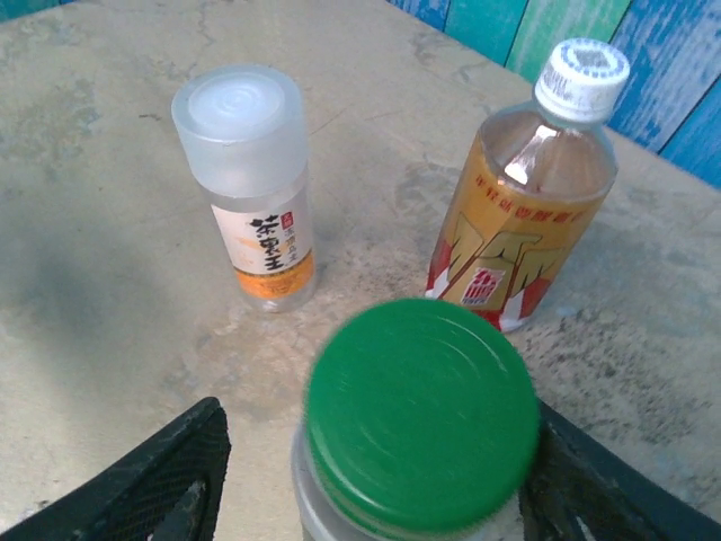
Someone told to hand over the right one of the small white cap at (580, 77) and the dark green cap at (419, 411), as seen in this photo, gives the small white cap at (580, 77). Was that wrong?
no

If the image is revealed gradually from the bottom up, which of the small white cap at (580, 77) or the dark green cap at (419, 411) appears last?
the small white cap

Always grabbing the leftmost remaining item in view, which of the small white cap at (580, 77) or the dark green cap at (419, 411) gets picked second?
the small white cap

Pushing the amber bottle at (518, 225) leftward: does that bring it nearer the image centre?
yes

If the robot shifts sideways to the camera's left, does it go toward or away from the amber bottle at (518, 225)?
away from

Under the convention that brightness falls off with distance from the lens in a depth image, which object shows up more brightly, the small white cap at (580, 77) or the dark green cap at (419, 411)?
the dark green cap

